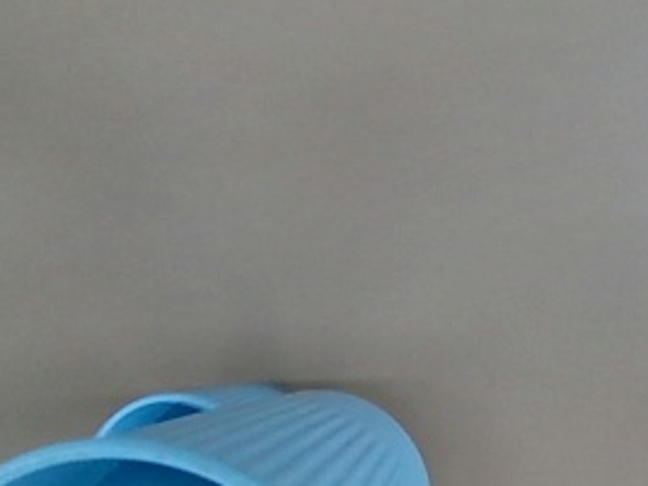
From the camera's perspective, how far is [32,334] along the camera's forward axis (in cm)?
54.4

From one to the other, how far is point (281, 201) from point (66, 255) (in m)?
0.12

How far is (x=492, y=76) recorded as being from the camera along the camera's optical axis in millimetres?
475

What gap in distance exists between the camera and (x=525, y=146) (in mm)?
471

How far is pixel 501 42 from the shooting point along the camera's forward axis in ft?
1.55

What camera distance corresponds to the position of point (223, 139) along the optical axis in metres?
0.51

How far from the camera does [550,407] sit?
47.2 cm

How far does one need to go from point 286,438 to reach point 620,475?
0.33m

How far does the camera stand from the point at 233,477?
14.0 cm

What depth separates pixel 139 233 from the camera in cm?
52.5

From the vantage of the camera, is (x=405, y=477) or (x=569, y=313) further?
(x=569, y=313)

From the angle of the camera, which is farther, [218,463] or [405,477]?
[405,477]

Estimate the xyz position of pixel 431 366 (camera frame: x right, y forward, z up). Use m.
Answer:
(0.057, 0.488, -0.065)

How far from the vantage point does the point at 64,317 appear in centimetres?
53.8

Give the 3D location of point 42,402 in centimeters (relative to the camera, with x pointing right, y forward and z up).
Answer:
(-15.5, 54.4, -9.0)

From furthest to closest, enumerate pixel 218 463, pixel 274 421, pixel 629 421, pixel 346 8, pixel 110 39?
pixel 110 39
pixel 346 8
pixel 629 421
pixel 274 421
pixel 218 463

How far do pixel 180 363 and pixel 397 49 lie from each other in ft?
0.67

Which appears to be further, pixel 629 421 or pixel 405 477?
pixel 629 421

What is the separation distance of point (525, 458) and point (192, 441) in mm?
350

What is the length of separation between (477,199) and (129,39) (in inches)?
8.04

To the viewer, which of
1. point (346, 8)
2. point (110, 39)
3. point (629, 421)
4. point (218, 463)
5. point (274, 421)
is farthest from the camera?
point (110, 39)

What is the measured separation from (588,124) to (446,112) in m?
0.07

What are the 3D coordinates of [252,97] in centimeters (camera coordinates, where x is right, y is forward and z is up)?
(-3.6, 50.6, 7.5)
